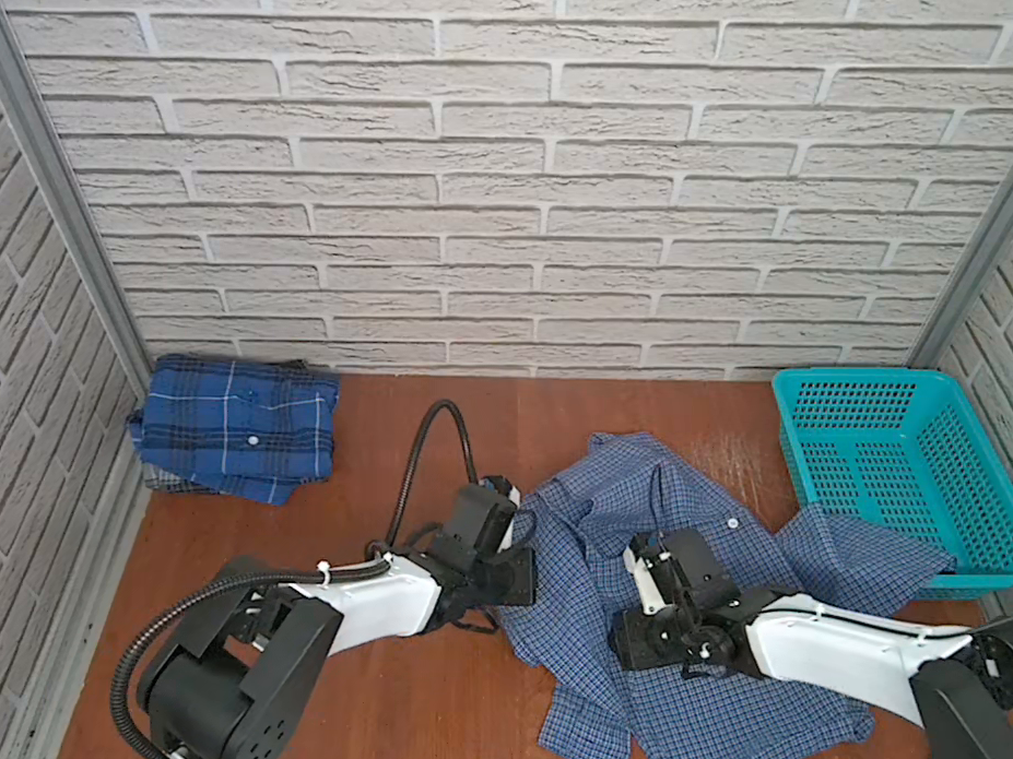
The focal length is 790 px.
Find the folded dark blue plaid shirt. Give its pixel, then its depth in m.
(196, 424), 1.053 m
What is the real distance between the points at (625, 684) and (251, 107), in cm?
81.0
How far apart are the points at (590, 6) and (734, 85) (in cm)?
19.8
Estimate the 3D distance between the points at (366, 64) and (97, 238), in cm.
44.7
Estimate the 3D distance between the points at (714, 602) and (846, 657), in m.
0.147
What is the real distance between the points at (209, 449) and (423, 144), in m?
0.477
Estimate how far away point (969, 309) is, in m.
1.121
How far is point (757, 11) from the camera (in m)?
0.861
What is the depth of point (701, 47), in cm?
88.9
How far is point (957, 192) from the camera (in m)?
1.043
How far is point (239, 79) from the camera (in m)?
0.915
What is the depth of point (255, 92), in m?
0.928
